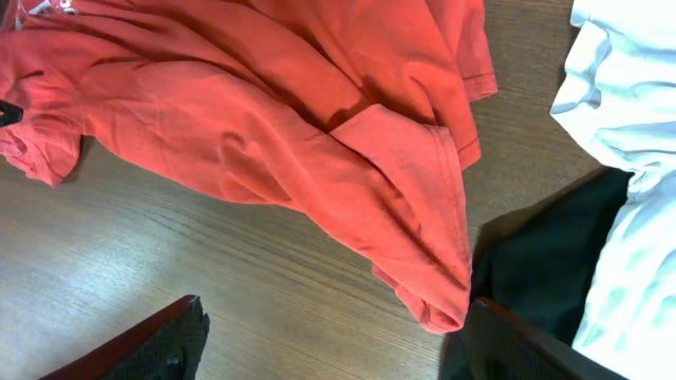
In the wrist camera image, what side-to-side and up-down translation aligns the tool tip with the red fabric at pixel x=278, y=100? 4.8 cm to the left and 2.1 cm up, then it's aligned.
Find how much the white garment at pixel x=614, y=109 is above or below the end effector axis, per the wrist camera. Looks like 2.3 cm up.
Q: lateral offset of the white garment at pixel x=614, y=109 from the end effector's fingertips. Estimate: 19.6 cm to the right.
How far must the end effector move forward until its tips are level with the red fabric? Still 21.1 cm.
Distance of the black garment at pixel x=533, y=272 from the gripper fingertips? About 22.5 cm straight-line.
Along the line the hand is pointing, how far ahead of the fingertips does the white garment at pixel x=614, y=109 lie? Roughly 17.1 cm ahead of the tips.
